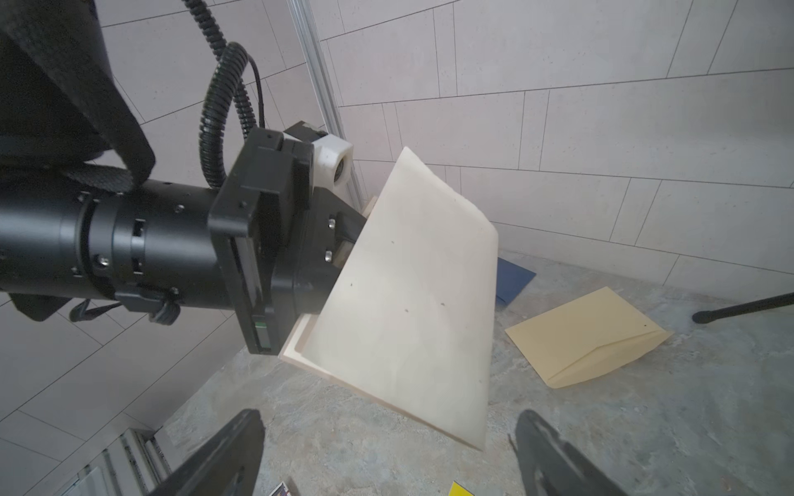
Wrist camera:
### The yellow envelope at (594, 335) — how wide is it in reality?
0.132 meters.

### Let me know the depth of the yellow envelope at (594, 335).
0.482 meters.

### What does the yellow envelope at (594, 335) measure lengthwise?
0.221 meters.

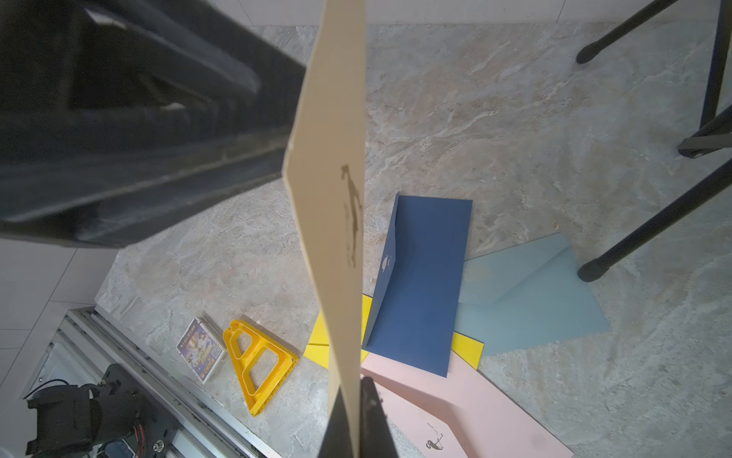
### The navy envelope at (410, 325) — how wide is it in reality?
0.113 meters.

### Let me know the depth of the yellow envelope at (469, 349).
0.320 meters.

